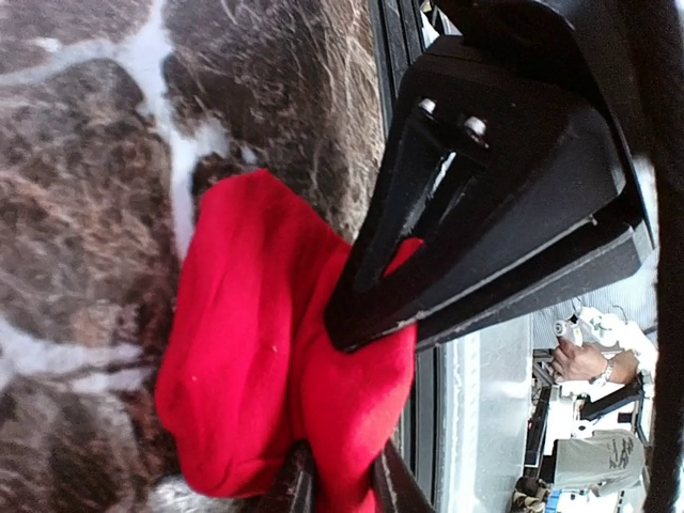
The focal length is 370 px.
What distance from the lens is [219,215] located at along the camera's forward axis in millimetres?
81

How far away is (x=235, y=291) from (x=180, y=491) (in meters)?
0.049

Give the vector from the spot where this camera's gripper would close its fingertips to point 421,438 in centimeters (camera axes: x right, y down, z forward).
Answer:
(4.2, 3.9, 7.6)

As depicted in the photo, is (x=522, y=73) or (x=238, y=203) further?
(x=238, y=203)

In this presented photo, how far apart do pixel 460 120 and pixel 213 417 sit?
0.085 m

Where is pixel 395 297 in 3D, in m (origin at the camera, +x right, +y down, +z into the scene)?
(0.013, 0.008, 0.077)

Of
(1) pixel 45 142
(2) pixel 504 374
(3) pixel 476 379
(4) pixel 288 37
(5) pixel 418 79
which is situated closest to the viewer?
(1) pixel 45 142

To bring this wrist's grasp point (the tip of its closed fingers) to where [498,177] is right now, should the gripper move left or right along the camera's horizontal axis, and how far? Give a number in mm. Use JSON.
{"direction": "right", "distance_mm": 26}

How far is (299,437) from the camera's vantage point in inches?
3.31

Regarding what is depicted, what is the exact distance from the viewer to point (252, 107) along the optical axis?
3.73 inches

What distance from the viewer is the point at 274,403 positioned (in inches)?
3.19

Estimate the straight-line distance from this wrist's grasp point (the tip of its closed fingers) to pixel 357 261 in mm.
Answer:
51

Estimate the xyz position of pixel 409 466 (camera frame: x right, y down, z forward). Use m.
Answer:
(0.038, 0.103, 0.158)

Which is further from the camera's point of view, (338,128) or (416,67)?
(338,128)

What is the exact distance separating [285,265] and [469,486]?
0.251 meters

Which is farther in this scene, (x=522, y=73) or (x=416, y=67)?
(x=416, y=67)

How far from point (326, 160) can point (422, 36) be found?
0.596 ft

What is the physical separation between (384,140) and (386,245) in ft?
0.276

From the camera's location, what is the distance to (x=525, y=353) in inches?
18.40

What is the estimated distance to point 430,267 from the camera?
0.231ft

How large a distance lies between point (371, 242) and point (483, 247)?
3.4cm

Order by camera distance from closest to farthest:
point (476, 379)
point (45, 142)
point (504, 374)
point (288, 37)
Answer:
point (45, 142) < point (288, 37) < point (476, 379) < point (504, 374)

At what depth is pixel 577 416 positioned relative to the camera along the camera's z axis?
0.724 meters

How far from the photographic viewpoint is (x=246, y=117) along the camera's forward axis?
9.3 centimetres

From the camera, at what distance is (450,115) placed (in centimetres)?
7.8

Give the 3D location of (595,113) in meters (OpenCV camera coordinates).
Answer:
(0.039, -0.022, 0.042)

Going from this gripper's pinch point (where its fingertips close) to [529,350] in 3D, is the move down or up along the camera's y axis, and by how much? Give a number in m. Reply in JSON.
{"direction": "down", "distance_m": 0.095}
